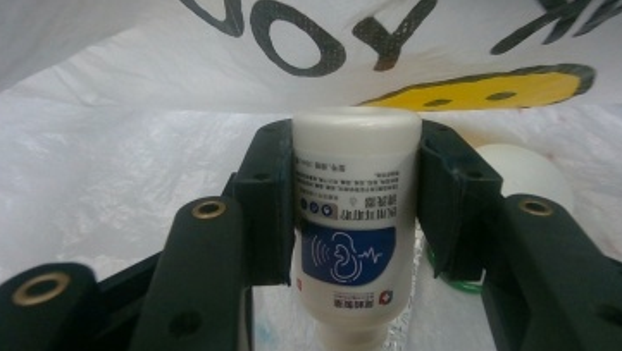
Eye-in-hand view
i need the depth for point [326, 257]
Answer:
9.6cm
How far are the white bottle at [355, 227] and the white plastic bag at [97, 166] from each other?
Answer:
15.6cm
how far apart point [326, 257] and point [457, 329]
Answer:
8.6cm
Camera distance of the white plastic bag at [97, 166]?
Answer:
19.4cm
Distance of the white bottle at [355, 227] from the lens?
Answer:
9.4cm
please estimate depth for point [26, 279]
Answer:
6.3cm
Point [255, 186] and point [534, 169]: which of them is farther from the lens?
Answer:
Point [534, 169]
